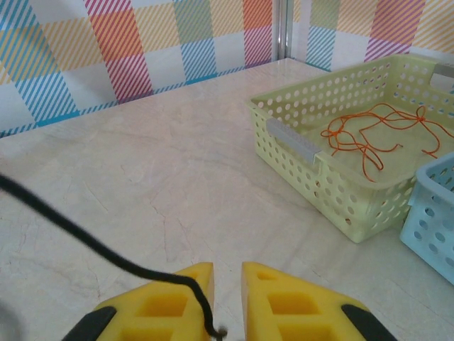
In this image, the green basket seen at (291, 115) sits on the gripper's right.
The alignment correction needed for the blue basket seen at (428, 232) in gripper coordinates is 0.168m right and 0.074m down.
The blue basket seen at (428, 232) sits 0.217m from the gripper's fingertips.
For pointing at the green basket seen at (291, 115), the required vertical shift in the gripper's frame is down.
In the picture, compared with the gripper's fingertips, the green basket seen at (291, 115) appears higher.
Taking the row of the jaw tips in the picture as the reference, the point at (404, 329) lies below it.
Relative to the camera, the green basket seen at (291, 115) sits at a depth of 0.402m.
